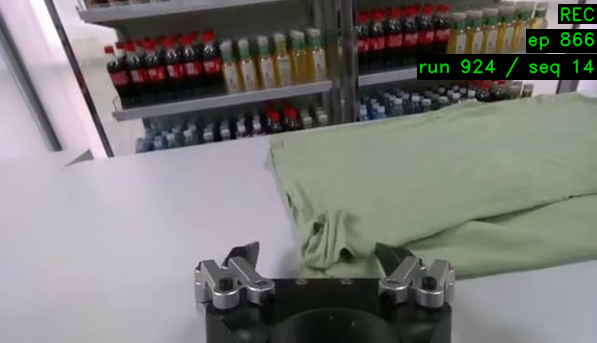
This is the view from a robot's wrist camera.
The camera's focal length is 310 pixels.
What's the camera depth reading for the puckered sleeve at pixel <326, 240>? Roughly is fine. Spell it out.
Eleven inches.
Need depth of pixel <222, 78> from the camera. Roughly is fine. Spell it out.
Fifty inches.
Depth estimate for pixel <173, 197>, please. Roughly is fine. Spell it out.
Fourteen inches.
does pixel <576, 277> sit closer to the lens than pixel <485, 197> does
Yes.
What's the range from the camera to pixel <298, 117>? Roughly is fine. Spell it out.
Fifty-four inches.
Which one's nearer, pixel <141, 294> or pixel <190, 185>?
Pixel <141, 294>.
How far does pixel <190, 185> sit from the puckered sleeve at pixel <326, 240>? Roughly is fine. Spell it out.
Eight inches.
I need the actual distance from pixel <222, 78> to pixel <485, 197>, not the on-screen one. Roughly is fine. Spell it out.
Forty-six inches.
